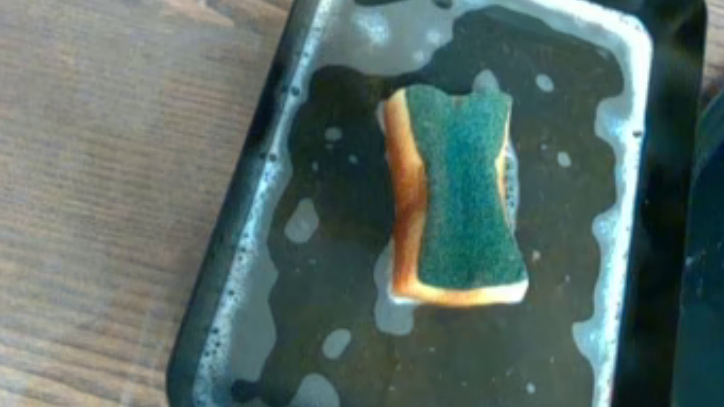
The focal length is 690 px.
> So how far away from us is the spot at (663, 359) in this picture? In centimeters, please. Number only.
28
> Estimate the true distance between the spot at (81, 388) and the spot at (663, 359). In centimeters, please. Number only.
24
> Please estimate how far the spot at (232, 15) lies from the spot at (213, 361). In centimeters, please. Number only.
16
